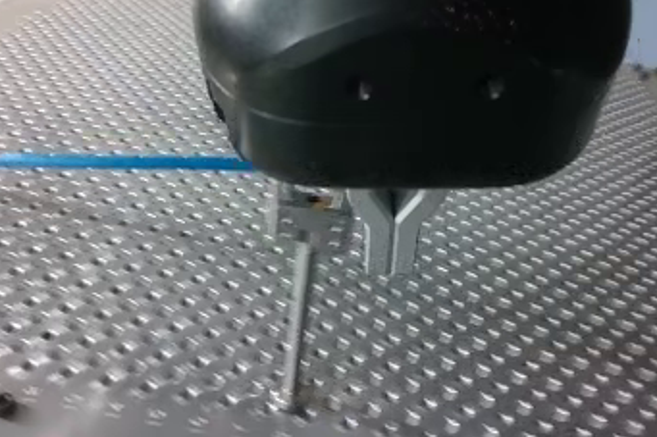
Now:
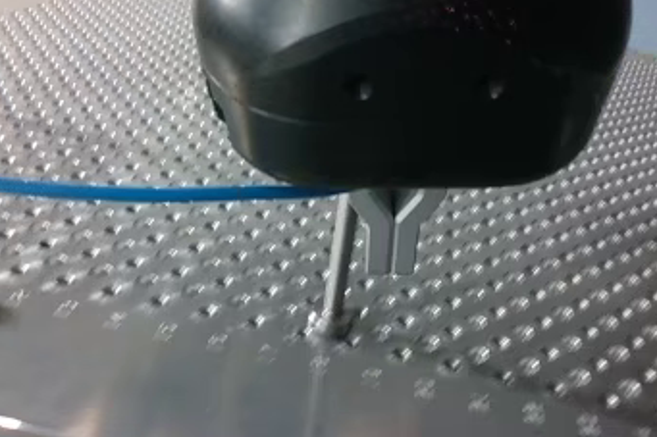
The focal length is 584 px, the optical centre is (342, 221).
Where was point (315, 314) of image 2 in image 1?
[277, 390]
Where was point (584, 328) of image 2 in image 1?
[498, 384]
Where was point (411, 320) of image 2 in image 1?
[357, 389]
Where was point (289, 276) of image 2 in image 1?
[255, 351]
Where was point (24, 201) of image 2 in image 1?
[21, 288]
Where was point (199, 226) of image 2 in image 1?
[177, 304]
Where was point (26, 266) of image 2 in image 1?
[35, 360]
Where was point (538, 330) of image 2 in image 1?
[460, 390]
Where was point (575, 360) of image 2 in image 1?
[487, 418]
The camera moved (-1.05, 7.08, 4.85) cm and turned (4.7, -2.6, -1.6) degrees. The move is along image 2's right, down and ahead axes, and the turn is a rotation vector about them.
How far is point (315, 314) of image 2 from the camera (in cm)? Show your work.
Same point in image 1: (277, 390)
Lens distortion: small
Corrected for the turn = (277, 390) rotated by (-4.7, 2.6, 1.6) degrees = (297, 441)
Parallax in y = 441 − 314 = 127 px
Pixels from centre = 441 − 221 = 220 px
Depth = (focal length × move down − pixels from centre × move ahead) / parallax = (584 × 7.08 − 220 × 4.85) / 127 = (4134.72 − 1067) / 127 = 3067.72 / 127 = 24.2 cm
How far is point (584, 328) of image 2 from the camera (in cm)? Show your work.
Same point in image 1: (498, 384)
Lens distortion: small
Corrected for the turn = (498, 384) rotated by (-4.7, 2.6, 1.6) degrees = (526, 444)
Parallax in y = 444 − 328 = 116 px
Pixels from centre = 444 − 221 = 223 px
Depth = (focal length × move down − pixels from centre × move ahead) / parallax = (584 × 7.08 − 223 × 4.85) / 116 = (4134.72 − 1081.55) / 116 = 3053.17 / 116 = 26.3 cm
